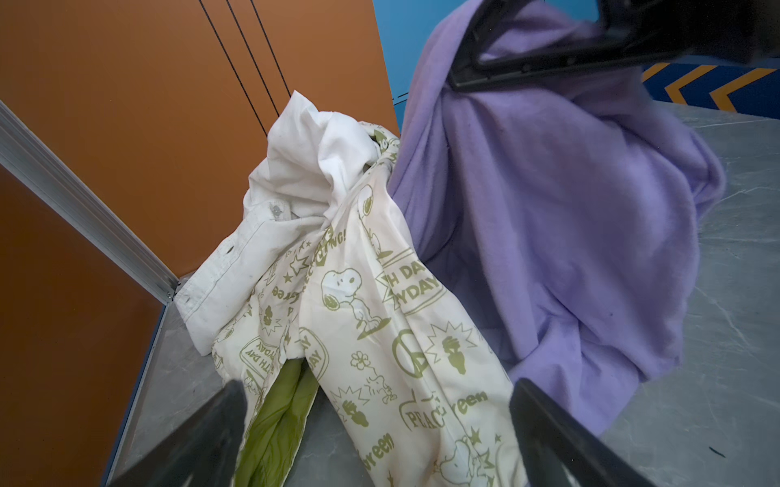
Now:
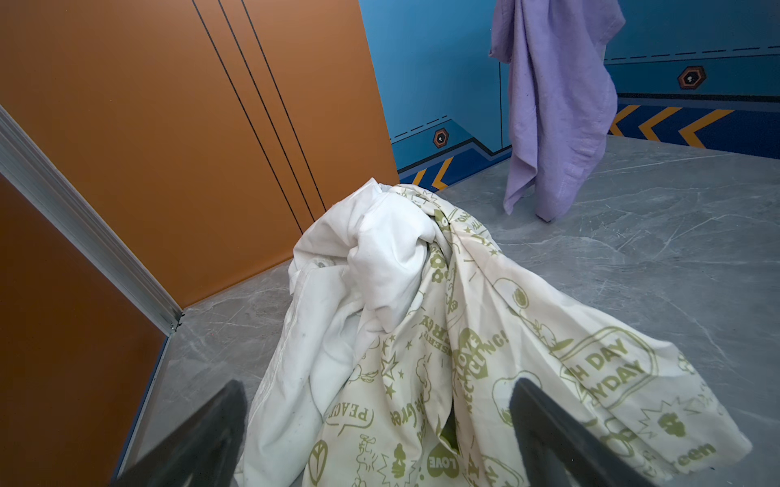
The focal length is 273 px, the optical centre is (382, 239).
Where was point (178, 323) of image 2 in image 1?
[174, 292]
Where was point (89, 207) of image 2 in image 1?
[69, 172]
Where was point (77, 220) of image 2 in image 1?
[57, 186]
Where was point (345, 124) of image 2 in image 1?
[343, 81]
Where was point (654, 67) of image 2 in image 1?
hidden
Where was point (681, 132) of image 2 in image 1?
[713, 94]
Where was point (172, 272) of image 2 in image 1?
[165, 241]
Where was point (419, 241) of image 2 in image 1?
moved
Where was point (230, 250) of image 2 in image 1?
[223, 218]
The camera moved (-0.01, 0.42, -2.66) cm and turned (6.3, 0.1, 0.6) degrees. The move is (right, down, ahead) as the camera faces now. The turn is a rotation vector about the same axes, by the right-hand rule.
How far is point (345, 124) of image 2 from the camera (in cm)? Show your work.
Same point in image 1: (343, 81)
Lens distortion: small, but non-square pixels can throw off triangulation
Depth by eye ≈ 60.3 cm
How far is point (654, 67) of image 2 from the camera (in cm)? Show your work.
Same point in image 1: hidden, so can't triangulate
Depth by eye ≈ 63.4 cm
